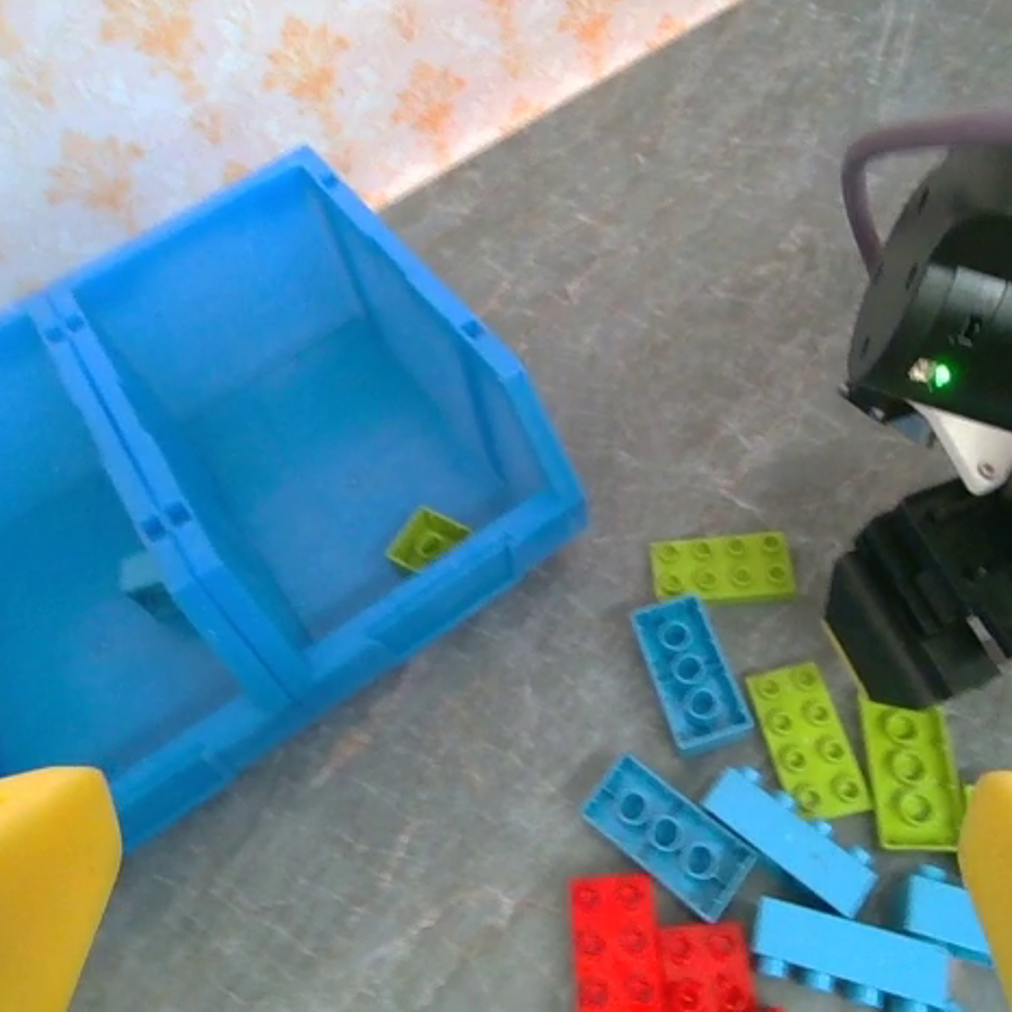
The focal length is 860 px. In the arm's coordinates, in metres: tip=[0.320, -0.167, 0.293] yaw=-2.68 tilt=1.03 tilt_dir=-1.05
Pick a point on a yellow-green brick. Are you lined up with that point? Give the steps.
Yellow-green brick: at (424, 537)
Where the gripper would land, going straight down: (614, 973)
Error right in the image ≈ -0.081 m
Error up in the image ≈ 0.185 m
Image right, in the arm's axes = (cos(yaw), sin(yaw)) = (cos(-2.68), sin(-2.68)) = (-0.895, -0.445)
Image up, in the arm's axes = (-sin(yaw), cos(yaw)) = (0.445, -0.895)
Move = error right × image right + error up × image up = -0.081 × (-0.895, -0.445) + 0.185 × (0.445, -0.895) = (0.155, -0.130) m
Goal = tip + move = (0.320, -0.167) + (0.155, -0.130) = (0.475, -0.297) m
Length of the move = √(0.155² + (-0.130)²) = 0.202 m
Lined up (within 0.02 m)? 0.202 ≥ 0.02, so no
